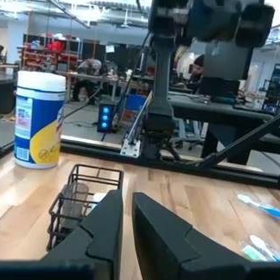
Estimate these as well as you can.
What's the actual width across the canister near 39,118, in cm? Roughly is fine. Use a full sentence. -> For the canister near 39,118, the width is 8 centimeters.
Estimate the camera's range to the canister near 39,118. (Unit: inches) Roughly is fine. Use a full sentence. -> The canister near 39,118 lies at roughly 20 inches from the camera.
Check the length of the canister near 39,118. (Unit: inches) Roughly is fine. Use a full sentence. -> Measured end to end, the canister near 39,118 is approximately 7 inches.
